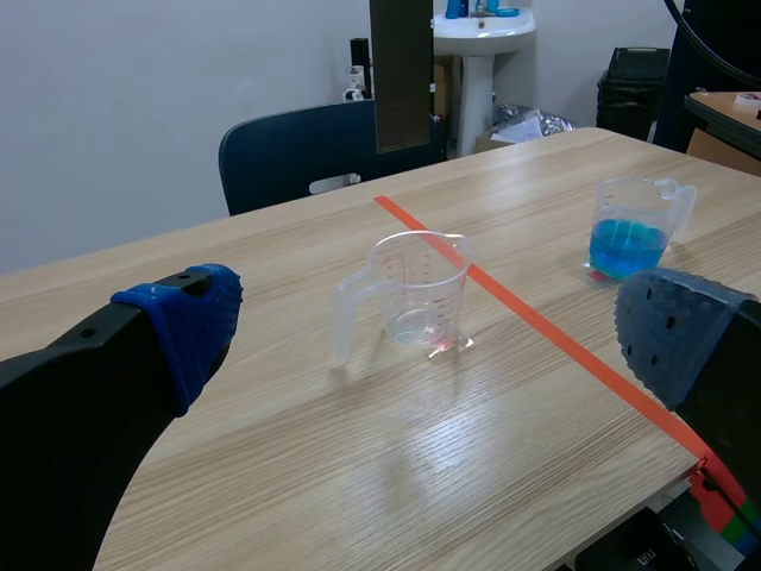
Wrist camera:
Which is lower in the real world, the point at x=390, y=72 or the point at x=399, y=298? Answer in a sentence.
The one that's lower is the point at x=399, y=298.
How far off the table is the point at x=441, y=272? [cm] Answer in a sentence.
Measured up from the table, the point at x=441, y=272 is at 4.6 cm.
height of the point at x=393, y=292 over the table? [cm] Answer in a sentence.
Relative to the table, the height of the point at x=393, y=292 is 7.2 cm.
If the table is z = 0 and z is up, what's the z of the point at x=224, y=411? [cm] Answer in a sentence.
Measured up from the table, the point at x=224, y=411 is at 0.0 cm.
